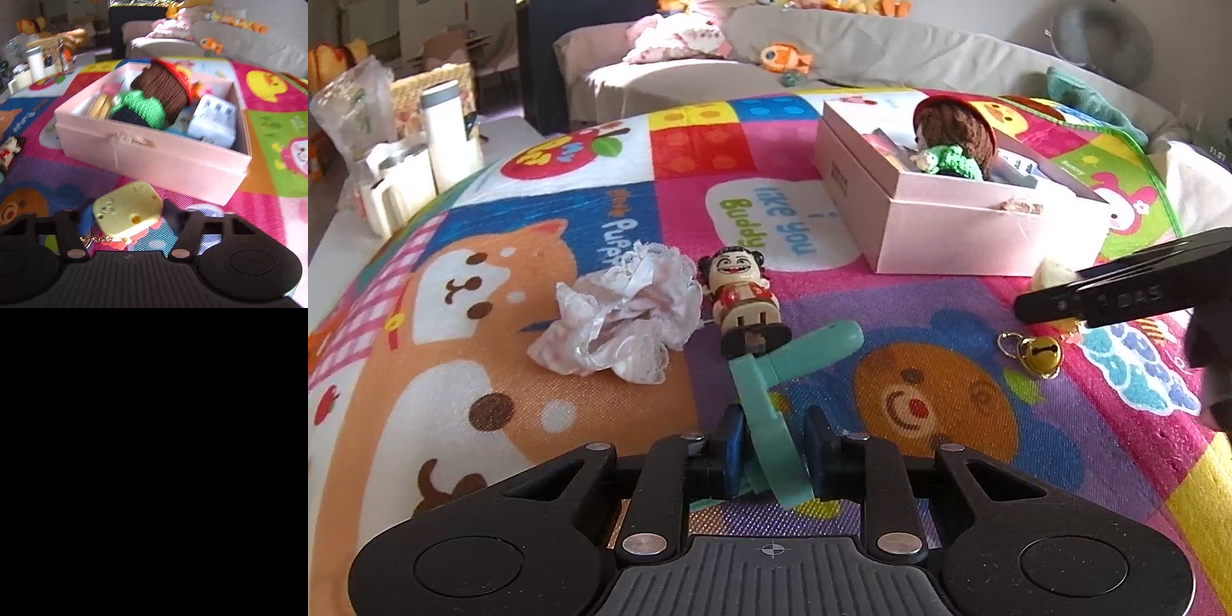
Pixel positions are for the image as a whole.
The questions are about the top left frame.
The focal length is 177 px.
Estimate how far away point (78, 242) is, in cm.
6.3
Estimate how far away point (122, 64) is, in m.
0.398
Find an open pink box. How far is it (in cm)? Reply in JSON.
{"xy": [161, 161], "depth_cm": 15.1}
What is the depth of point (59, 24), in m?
3.551
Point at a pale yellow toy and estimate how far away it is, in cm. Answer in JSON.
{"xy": [128, 206], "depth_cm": 11.8}
